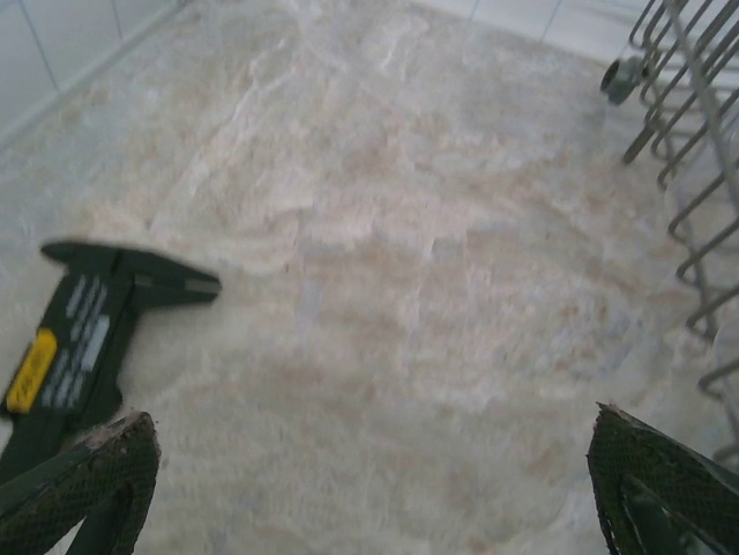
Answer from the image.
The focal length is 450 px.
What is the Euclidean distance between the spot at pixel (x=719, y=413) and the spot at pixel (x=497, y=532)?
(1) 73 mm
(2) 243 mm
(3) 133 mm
3
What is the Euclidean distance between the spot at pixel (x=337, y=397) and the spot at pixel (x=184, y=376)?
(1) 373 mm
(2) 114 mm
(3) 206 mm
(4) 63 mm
4
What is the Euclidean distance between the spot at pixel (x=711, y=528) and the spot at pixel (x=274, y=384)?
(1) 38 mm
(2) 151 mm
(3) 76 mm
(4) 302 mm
2
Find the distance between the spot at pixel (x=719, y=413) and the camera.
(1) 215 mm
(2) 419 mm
1
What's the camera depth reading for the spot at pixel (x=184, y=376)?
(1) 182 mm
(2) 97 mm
1
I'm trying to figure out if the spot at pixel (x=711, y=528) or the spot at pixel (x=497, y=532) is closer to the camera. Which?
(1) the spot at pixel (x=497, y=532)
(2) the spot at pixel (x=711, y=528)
2
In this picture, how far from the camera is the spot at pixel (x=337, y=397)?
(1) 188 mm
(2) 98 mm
1
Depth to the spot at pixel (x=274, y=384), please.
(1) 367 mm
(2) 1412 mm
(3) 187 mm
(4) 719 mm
3
